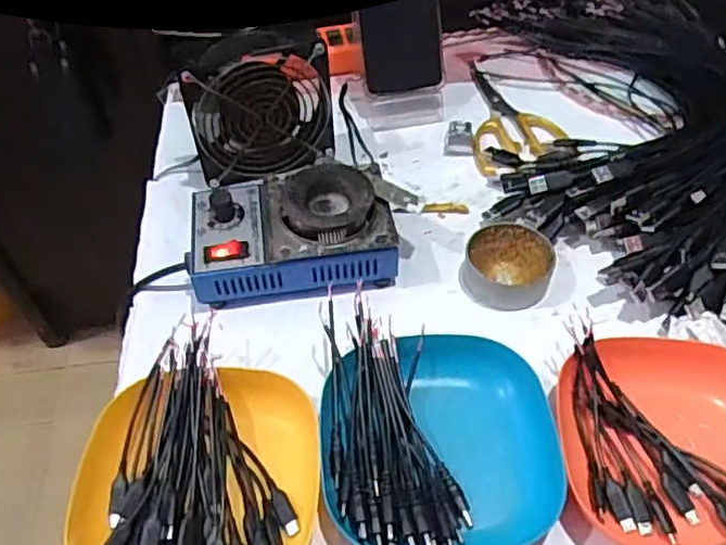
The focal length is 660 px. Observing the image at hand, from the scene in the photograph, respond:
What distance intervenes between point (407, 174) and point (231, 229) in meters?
0.18

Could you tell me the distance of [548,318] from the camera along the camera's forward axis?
47.8 cm

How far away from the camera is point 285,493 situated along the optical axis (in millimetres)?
393

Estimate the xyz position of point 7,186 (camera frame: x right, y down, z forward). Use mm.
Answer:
(-469, -114, 864)

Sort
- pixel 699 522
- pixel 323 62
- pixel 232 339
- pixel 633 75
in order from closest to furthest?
pixel 699 522, pixel 232 339, pixel 323 62, pixel 633 75

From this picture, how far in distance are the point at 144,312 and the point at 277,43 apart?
0.24 metres

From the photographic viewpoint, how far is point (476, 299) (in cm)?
49.1

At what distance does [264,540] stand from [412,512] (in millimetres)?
84

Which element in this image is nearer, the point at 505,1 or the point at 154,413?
the point at 154,413

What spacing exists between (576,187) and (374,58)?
0.765 feet

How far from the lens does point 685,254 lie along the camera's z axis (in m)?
0.47

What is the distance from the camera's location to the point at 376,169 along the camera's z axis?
520 mm

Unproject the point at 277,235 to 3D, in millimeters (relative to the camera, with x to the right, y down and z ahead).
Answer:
(-63, -27, 482)

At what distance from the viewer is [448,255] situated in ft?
1.72

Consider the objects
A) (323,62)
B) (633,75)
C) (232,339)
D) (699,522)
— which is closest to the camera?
(699,522)

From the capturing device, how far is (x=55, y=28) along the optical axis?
2.179 ft

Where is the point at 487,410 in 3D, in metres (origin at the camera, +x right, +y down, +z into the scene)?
(0.079, 0.087, 0.420)

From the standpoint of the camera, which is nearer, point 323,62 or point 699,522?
point 699,522

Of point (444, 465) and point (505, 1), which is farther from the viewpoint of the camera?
point (505, 1)

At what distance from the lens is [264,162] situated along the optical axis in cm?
57.5

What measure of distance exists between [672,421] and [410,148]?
31.8cm

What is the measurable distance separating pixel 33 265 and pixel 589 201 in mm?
814

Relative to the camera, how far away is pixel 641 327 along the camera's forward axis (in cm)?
47.2
